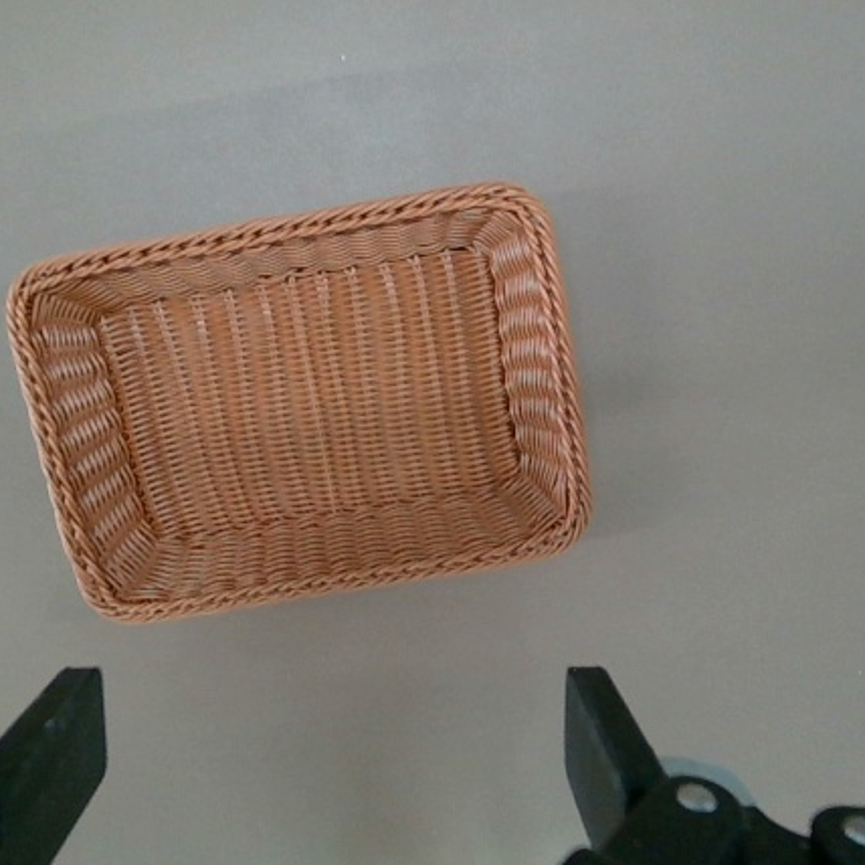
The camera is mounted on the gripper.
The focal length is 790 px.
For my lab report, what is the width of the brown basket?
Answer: ~240 mm
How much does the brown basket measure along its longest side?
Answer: ~340 mm
